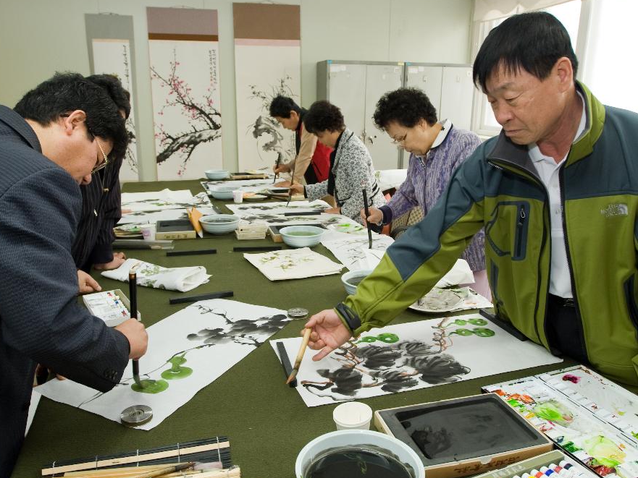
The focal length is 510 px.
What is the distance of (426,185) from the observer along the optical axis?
2.74 meters

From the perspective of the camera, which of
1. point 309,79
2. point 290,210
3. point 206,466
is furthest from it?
point 309,79

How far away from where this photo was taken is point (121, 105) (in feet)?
6.59

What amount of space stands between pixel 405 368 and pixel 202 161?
5.62 metres

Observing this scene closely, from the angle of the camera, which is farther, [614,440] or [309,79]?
[309,79]

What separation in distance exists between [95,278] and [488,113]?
651cm

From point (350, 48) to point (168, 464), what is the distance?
21.6ft

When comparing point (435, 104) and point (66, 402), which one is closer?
point (66, 402)

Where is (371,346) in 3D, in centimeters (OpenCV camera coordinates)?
(13, 27, 128)

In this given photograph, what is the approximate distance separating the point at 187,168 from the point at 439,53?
3755 mm

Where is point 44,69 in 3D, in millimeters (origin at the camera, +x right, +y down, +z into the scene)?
(-3120, -1921, 5731)

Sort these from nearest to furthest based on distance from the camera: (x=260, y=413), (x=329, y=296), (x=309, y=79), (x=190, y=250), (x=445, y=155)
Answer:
(x=260, y=413) → (x=329, y=296) → (x=190, y=250) → (x=445, y=155) → (x=309, y=79)

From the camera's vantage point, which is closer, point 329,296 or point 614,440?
point 614,440

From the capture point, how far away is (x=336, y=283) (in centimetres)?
179

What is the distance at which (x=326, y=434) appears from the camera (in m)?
0.80

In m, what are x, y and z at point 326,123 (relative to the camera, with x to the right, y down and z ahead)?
(0.05, -0.80, 3.60)

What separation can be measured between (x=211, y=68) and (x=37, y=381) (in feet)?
18.2

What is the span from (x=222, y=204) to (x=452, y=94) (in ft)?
14.5

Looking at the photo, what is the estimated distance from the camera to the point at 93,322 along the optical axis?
0.89 m

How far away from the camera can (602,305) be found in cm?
120

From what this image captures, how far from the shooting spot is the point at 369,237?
224cm

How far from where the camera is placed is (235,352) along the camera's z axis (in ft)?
4.12

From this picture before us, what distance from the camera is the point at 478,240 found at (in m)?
2.45
